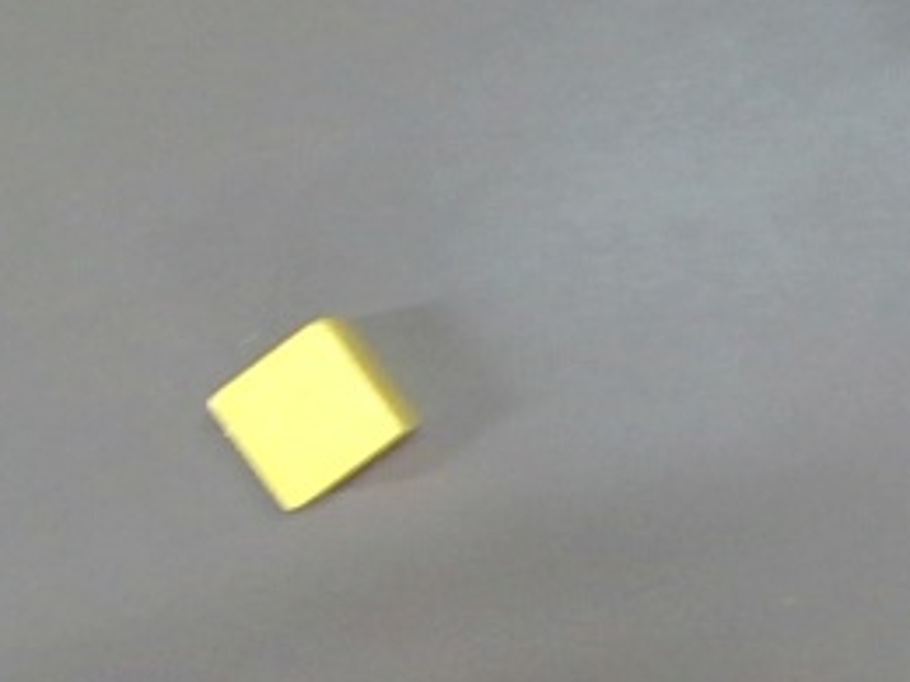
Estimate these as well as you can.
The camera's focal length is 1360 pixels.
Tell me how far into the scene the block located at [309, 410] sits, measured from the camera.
Approximately 0.470 meters.

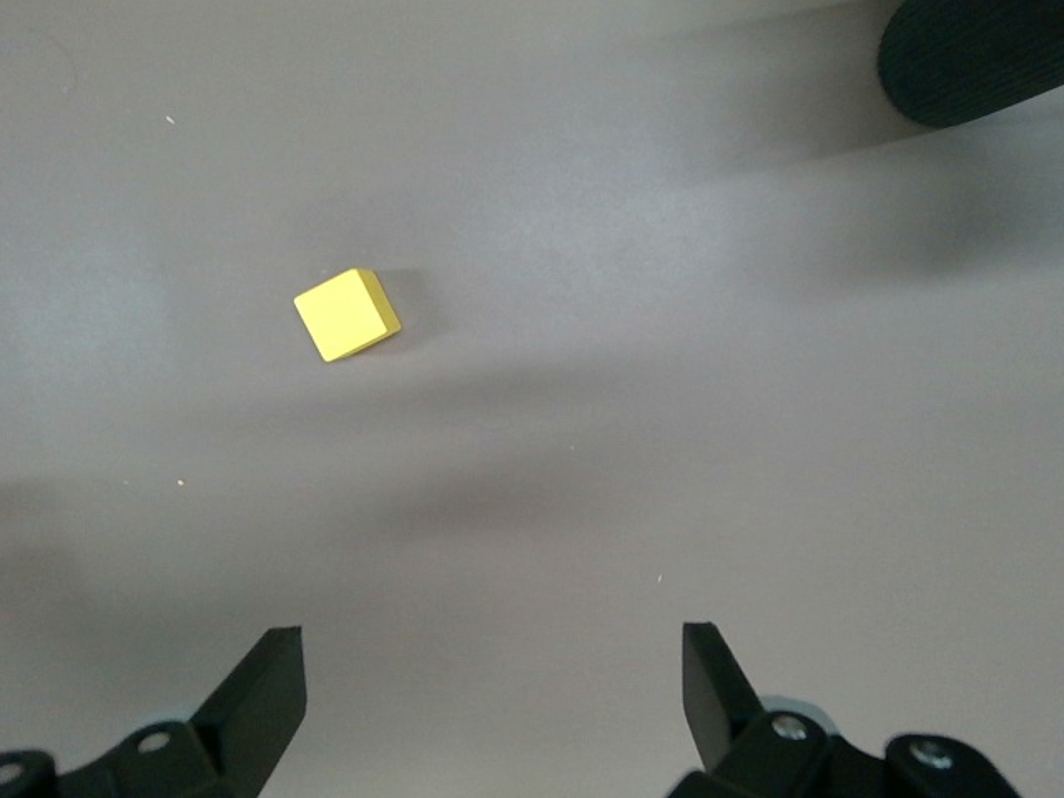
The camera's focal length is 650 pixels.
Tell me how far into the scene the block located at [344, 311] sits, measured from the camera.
Approximately 0.439 meters.

